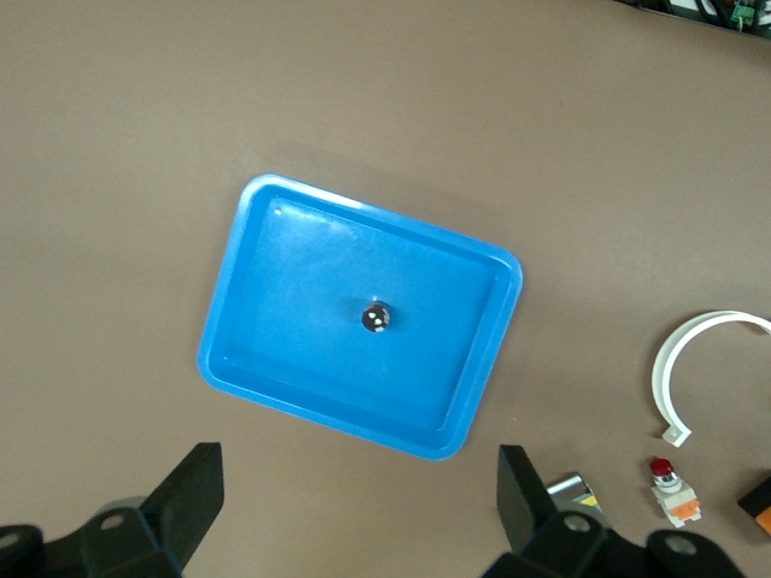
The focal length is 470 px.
**Question:** How much lateral travel brings the tool tip in line with the blue tray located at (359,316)? Give it in cm.
**Answer:** left by 2.7 cm

**Question:** Along the viewing direction, how far away is the blue tray? Give it in cm.
**Answer:** 57.0 cm

